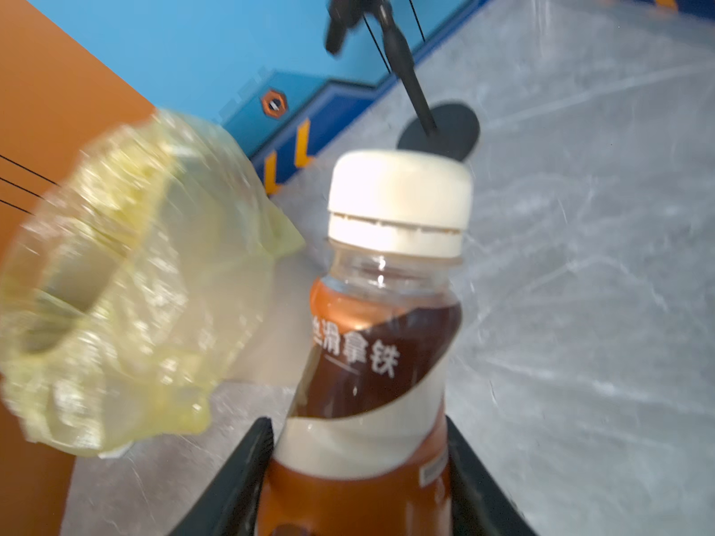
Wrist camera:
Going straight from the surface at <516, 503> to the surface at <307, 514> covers twenty-five centimetres.
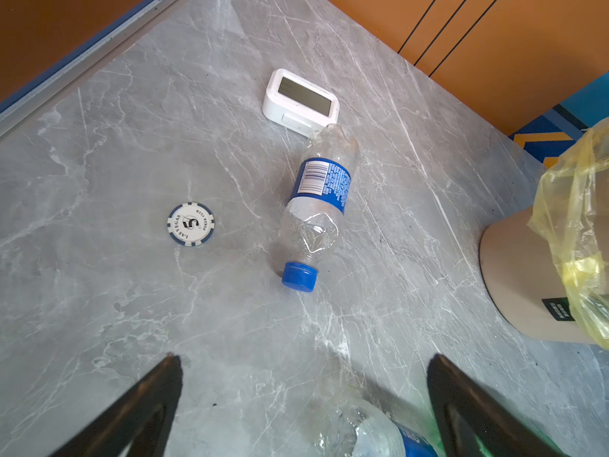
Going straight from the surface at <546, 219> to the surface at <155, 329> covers thirty-five centimetres.
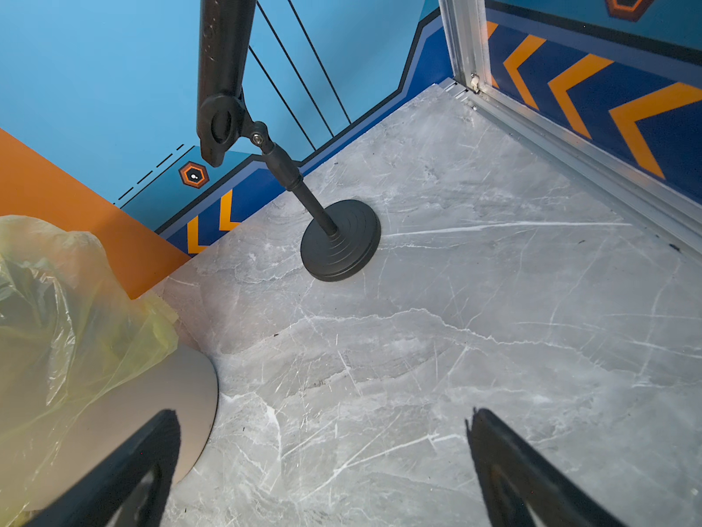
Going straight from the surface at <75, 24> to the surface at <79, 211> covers twenty-six centimetres.
